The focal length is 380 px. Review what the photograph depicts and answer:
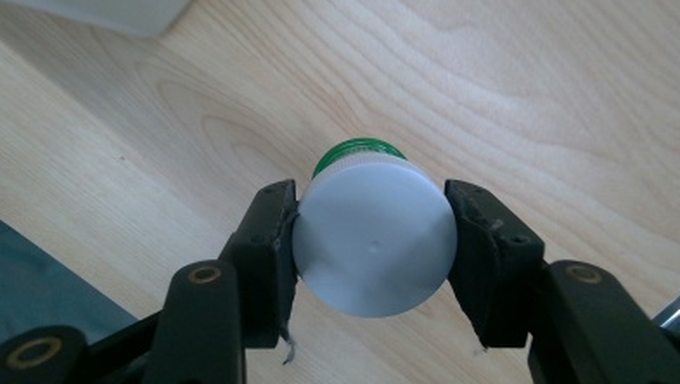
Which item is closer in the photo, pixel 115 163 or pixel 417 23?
pixel 417 23

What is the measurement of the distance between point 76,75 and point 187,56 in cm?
6.2

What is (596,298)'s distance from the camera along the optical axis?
0.203 feet

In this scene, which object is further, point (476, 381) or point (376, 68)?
point (476, 381)

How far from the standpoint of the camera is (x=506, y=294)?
0.240 ft

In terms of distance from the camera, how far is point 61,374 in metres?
0.050

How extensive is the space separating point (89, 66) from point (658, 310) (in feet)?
1.144

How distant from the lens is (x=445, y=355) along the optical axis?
0.755 ft

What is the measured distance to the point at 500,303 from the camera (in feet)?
0.242

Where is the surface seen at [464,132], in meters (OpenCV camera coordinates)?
(0.066, -0.032, 0.199)

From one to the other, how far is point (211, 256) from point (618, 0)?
252 mm

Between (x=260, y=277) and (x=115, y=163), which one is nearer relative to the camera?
(x=260, y=277)

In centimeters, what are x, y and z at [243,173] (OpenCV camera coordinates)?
(-5.4, -1.0, 20.8)

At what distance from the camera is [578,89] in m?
0.193

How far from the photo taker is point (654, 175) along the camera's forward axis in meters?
0.202

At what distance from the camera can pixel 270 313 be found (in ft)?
0.249

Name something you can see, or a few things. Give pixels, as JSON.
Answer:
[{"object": "green ring", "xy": [359, 147]}]

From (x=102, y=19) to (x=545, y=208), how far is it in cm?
22.8
